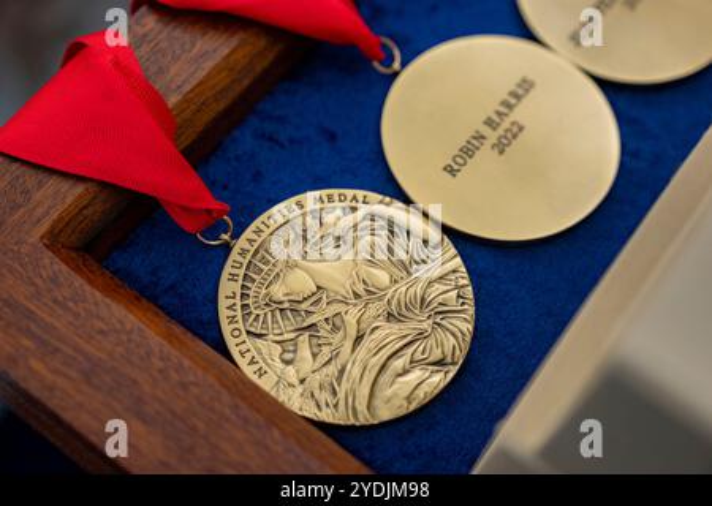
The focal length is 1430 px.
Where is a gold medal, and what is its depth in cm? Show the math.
Pixel: (345, 307)
Endpoints: (225, 272), (469, 342)
Size in pixels = √((469 - 225)² + (342 - 272)²) = 254 px
True size ≈ 7.5 cm
Depth = focal length × true size / size in pixels = 1430 × 7.5 / 254 = 42.2 cm
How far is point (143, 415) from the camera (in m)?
0.385
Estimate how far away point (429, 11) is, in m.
0.495
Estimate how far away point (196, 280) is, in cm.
43.7
